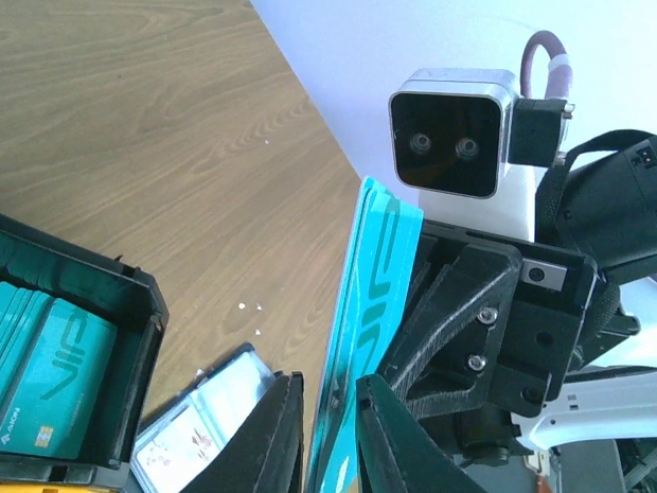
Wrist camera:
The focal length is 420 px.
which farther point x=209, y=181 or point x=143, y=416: Point x=209, y=181
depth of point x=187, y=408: 32.6 cm
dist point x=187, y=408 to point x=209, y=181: 22.5 cm
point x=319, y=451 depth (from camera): 9.4 cm
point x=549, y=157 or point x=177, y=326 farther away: Point x=177, y=326
